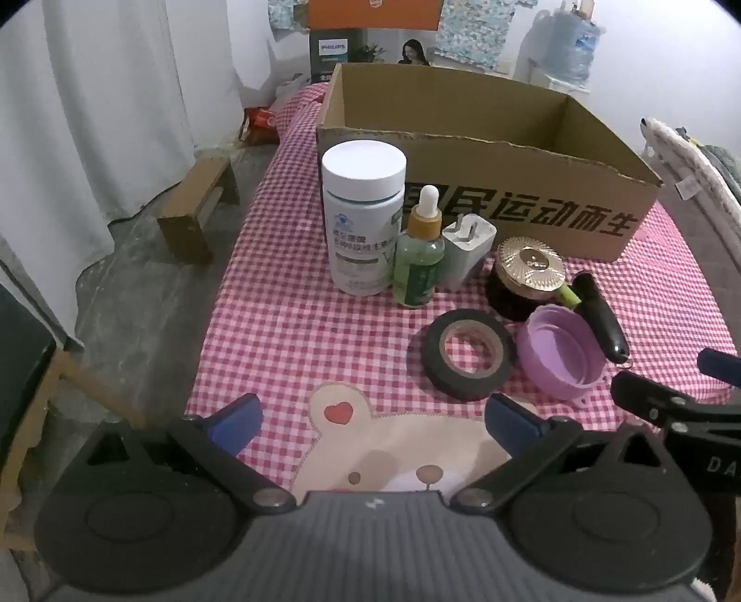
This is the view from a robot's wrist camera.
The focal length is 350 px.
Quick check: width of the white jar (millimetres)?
48
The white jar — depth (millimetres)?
181
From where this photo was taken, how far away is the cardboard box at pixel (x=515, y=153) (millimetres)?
211
